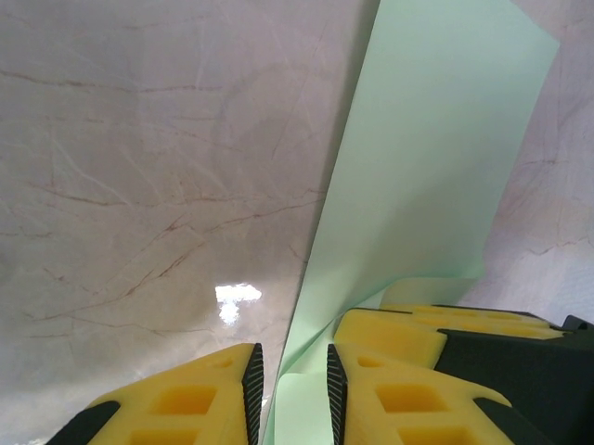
When the spot at pixel (381,260) and the spot at pixel (444,289) are compared by camera distance, the farther is the spot at pixel (444,289).
The distance from the camera to the paper seen at (436,148) is 125 mm.
The nearer to the camera, of the spot at pixel (232,268) and the spot at pixel (90,69), is the spot at pixel (90,69).
When the spot at pixel (387,184) and the spot at pixel (61,361) are compared by camera distance, the farther is the spot at pixel (387,184).
The picture puts the spot at pixel (419,19) at a depth of 103 mm.
